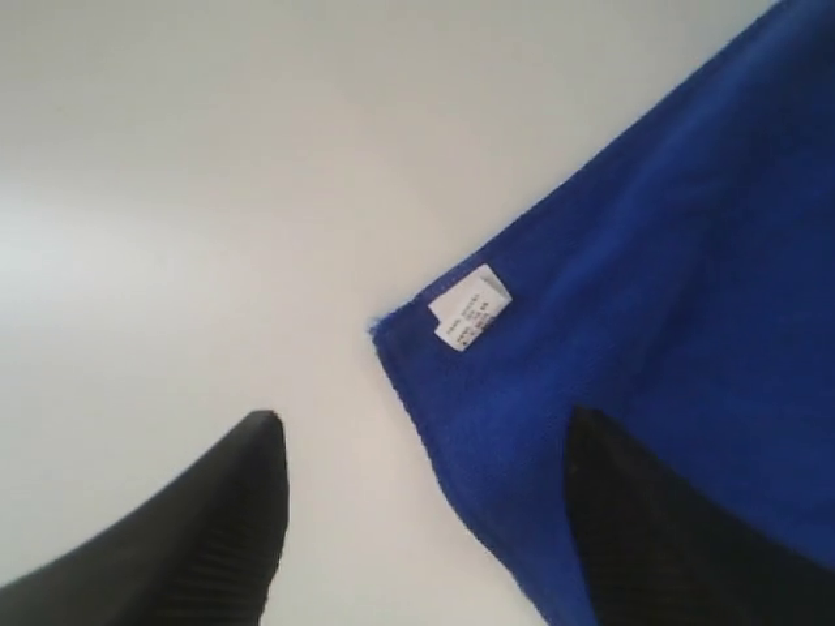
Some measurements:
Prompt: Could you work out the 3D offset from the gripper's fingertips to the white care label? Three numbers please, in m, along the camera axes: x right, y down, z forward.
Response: (0.019, -0.020, 0.146)

